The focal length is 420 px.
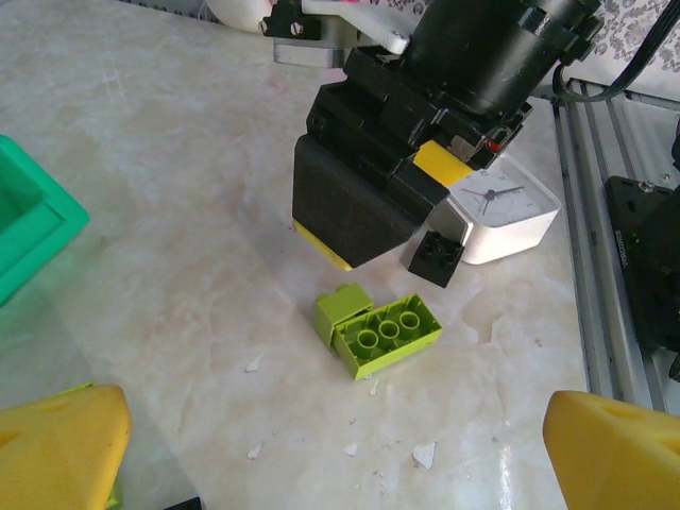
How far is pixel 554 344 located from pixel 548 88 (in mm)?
428

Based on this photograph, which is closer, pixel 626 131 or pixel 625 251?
pixel 625 251

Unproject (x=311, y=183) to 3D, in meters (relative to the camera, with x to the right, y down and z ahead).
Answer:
(-0.009, -0.031, 0.172)

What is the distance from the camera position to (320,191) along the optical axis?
0.172 meters

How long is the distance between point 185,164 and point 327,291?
0.184 metres

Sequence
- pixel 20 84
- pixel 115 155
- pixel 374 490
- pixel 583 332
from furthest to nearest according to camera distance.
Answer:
pixel 20 84 > pixel 115 155 > pixel 583 332 > pixel 374 490

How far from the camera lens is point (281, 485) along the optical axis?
22.4 centimetres

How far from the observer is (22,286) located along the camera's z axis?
28.2 centimetres

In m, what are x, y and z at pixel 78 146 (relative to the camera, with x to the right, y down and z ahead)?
(-0.232, -0.102, 0.377)

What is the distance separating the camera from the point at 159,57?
488 millimetres

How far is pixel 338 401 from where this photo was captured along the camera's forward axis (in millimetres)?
256

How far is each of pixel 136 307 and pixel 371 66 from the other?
0.724 ft

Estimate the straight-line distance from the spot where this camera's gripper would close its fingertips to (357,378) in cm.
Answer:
17.6

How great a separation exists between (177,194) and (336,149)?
22.6 cm

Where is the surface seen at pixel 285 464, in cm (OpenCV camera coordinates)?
(-2.6, 11.4, 23.0)

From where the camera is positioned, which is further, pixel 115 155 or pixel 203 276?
pixel 115 155

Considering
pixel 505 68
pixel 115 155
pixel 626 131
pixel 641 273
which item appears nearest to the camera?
pixel 505 68

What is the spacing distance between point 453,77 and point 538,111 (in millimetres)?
408

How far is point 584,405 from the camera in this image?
82mm

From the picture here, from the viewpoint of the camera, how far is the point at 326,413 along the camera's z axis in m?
0.250

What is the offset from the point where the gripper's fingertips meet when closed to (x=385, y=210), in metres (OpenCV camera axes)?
(0.019, -0.052, 0.066)

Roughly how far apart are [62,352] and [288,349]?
0.140 metres

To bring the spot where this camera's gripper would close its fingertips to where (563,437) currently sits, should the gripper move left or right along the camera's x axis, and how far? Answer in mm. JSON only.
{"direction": "right", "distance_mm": 48}

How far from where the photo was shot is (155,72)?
1.532ft

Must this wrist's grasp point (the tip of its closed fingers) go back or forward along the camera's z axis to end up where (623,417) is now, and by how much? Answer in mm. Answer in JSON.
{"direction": "back", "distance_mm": 17}

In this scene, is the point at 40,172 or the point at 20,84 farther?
the point at 20,84

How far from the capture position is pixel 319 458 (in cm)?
23.4
